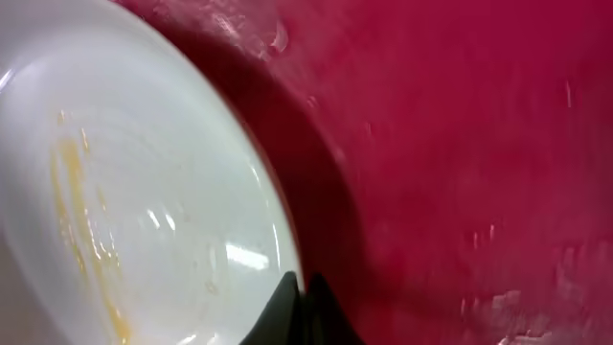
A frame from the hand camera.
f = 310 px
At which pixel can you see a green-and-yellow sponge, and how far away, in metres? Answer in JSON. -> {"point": null, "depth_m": null}
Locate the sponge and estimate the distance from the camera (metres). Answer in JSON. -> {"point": null, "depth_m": null}
Locate a plate with one point. Answer in JSON. -> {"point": [124, 192]}
